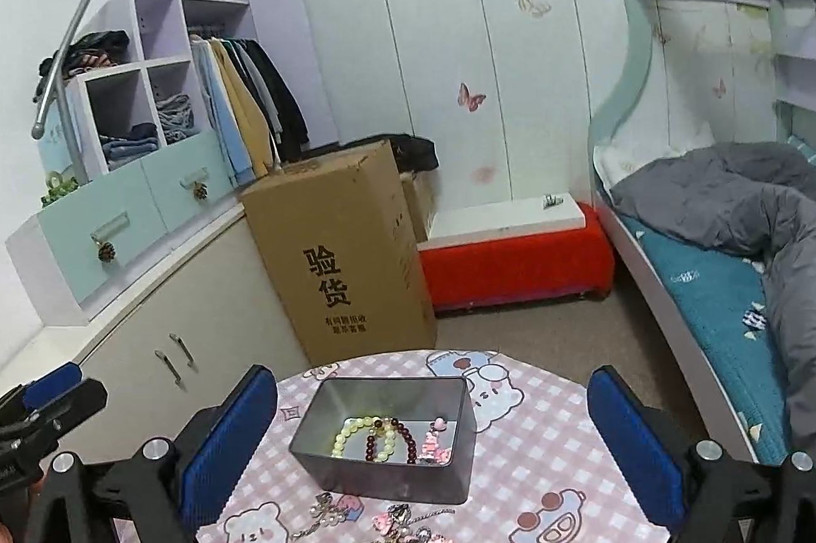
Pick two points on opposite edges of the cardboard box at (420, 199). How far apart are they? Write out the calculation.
True size ≈ 24.9 cm
Edges: (415, 172), (428, 233)
Size in pixels = √((428 - 415)² + (233 - 172)²) = 62 px
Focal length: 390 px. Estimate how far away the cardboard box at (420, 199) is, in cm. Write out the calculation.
Depth = focal length × true size / size in pixels = 390 × 24.9 / 62 = 156.6 cm
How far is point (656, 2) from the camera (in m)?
1.18
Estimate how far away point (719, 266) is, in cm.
87.2
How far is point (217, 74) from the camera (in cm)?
108.1
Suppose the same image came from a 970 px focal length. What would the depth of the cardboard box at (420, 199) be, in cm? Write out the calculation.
Depth = focal length × true size / size in pixels = 970 × 24.9 / 62 = 389.6 cm
